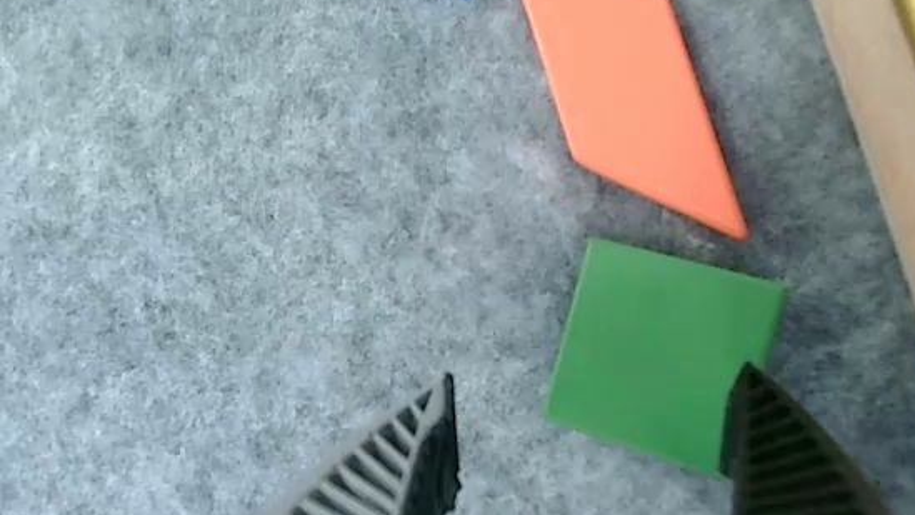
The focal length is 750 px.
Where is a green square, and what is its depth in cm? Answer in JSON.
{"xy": [660, 332], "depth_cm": 13.4}
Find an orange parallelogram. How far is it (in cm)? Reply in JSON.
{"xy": [624, 85], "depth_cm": 13.7}
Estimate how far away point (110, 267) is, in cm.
18.0
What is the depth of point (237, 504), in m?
0.17
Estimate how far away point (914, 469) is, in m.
0.13
